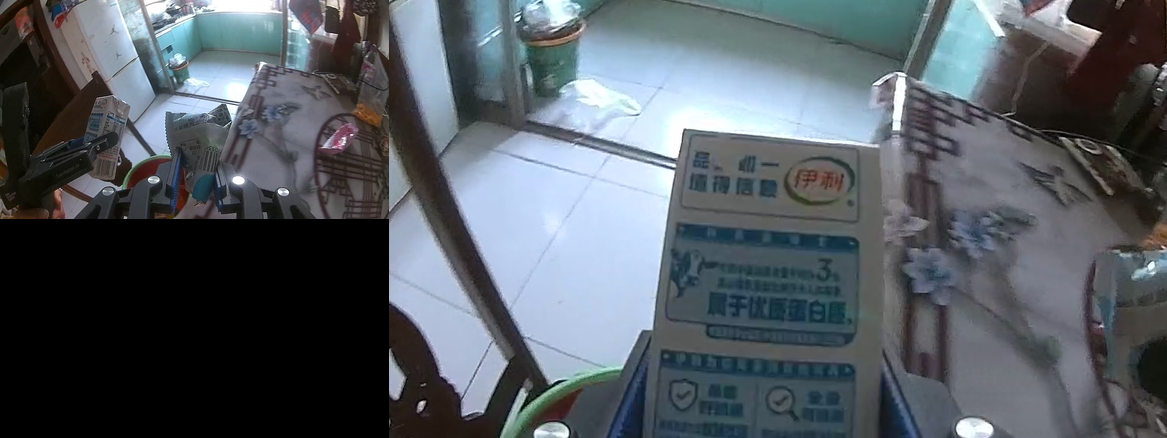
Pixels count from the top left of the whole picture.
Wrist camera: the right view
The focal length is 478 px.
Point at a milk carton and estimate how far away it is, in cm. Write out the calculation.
Location: (764, 354)
Opposite edges: (648, 360), (881, 371)
Size in the image = sqrt((881 - 648)**2 + (371 - 360)**2) = 233 px
Physical size ~ 4.9 cm
Distance = focal length * physical size / size in the image = 478 * 4.9 / 233 = 10.1 cm
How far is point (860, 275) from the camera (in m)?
0.104
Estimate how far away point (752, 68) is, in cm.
213.5
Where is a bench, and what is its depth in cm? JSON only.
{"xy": [1001, 292], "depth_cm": 42.7}
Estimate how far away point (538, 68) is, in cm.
161.2
